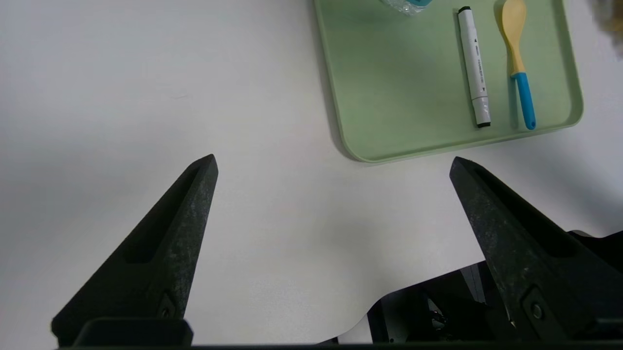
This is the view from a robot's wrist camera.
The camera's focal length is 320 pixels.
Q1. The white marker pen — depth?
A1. 38.0 cm

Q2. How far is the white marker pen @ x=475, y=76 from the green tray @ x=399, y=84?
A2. 10.2 cm

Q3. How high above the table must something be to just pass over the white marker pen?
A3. 1.7 cm

